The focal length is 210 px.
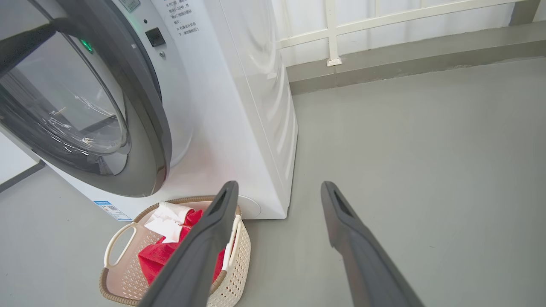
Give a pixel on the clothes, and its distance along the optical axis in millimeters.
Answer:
(157, 255), 392 millimeters

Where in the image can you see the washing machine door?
(146, 128)

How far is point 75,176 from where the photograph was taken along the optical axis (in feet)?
1.51

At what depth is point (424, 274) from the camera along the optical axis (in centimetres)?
37.6

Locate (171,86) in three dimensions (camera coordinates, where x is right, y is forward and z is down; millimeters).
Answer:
(-165, 342, -110)

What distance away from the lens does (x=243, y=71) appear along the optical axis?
0.34 m

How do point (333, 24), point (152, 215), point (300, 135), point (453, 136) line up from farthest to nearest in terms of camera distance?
point (333, 24)
point (300, 135)
point (453, 136)
point (152, 215)

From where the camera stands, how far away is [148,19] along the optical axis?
280 millimetres

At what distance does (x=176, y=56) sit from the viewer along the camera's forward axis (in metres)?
0.31

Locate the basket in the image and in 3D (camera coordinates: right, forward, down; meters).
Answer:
(239, 264), at (-0.064, 0.406, 0.216)

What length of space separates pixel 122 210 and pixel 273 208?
0.48m

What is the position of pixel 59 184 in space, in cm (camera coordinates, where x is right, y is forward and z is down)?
(-112.5, 106.4, 16.7)

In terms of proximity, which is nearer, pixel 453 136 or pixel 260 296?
pixel 260 296

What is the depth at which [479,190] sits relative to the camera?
0.46 meters

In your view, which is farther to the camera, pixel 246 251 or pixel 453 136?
pixel 453 136

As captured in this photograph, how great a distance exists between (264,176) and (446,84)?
85.1cm

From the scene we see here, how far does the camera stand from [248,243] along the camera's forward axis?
474 millimetres

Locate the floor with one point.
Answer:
[427, 149]

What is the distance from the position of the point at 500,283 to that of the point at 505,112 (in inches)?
21.52

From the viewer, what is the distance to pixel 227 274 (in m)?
0.35

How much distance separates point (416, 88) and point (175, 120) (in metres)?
0.90
